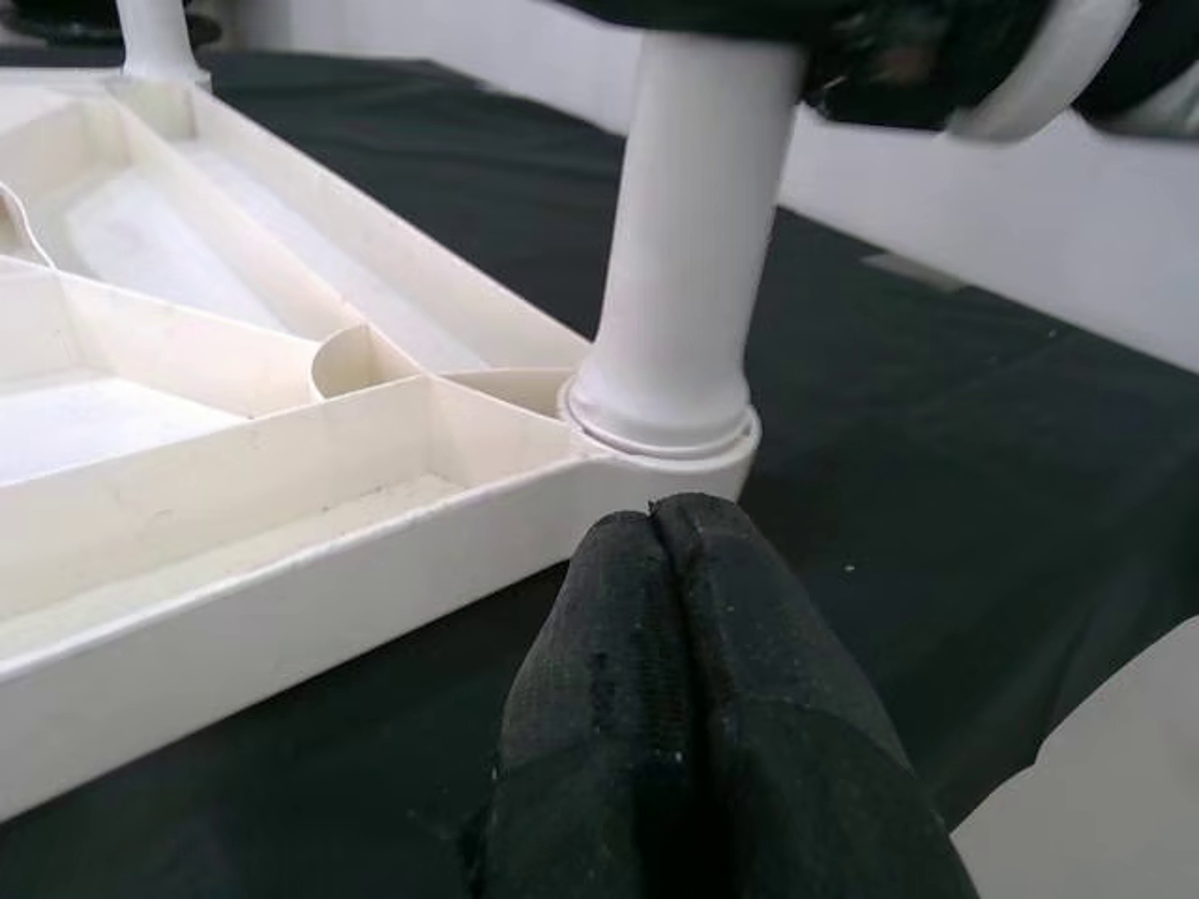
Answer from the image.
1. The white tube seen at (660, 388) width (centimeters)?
3.8 centimeters
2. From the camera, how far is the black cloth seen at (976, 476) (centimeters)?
28.8 centimeters
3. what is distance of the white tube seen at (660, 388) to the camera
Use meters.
0.208 meters
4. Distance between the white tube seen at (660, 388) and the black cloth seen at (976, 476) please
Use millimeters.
152 millimeters
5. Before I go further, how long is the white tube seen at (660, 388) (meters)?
0.102 meters
